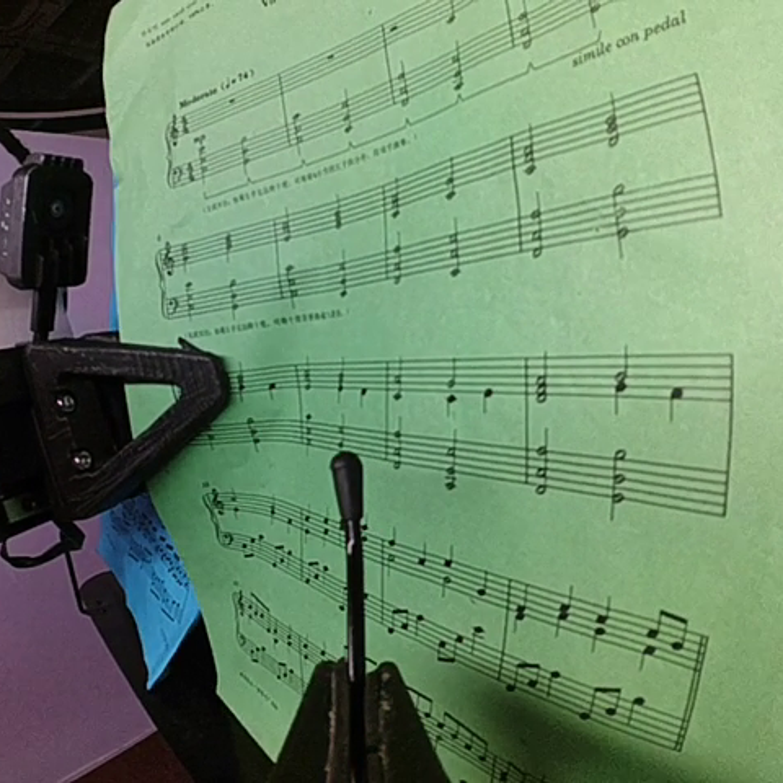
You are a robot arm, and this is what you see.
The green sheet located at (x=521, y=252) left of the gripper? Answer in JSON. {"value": false}
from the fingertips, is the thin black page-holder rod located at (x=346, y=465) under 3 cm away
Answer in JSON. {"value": false}
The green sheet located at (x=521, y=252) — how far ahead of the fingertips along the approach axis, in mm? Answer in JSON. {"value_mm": 34}
